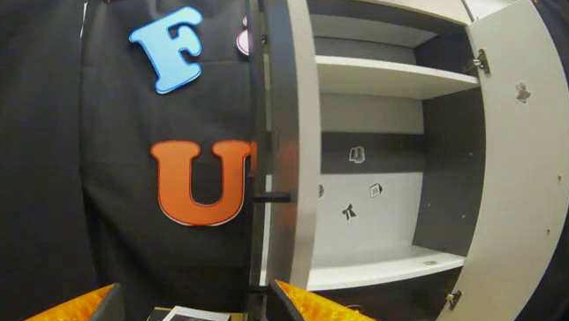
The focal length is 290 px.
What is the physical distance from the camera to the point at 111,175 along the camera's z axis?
0.76 m

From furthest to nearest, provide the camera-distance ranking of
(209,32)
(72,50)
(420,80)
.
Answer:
1. (209,32)
2. (72,50)
3. (420,80)

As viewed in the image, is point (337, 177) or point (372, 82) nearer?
point (372, 82)

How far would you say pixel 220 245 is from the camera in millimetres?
858

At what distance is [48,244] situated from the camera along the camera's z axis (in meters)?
0.55

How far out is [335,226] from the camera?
0.72 metres

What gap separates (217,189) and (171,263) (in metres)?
0.33

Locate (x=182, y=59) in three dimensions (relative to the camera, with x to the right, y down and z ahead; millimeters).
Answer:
(-308, -373, 812)

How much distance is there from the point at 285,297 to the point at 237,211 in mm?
758

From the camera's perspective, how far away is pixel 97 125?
0.74m

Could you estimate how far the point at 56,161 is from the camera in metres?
0.60

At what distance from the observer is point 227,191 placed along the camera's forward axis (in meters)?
0.86

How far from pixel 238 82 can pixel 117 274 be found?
2.773 feet

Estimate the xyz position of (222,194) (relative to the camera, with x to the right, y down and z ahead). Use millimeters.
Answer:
(-192, 123, 858)

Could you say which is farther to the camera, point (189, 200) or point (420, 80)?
point (189, 200)

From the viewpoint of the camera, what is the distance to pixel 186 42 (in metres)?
0.81

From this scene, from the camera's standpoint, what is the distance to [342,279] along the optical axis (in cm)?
48.4

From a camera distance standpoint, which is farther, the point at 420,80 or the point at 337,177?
the point at 337,177

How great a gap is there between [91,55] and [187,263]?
86.9 cm

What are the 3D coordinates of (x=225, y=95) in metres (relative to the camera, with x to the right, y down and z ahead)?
(-0.175, -0.228, 0.843)

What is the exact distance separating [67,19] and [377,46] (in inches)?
36.94

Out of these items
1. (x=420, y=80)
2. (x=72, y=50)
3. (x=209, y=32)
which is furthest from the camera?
(x=209, y=32)
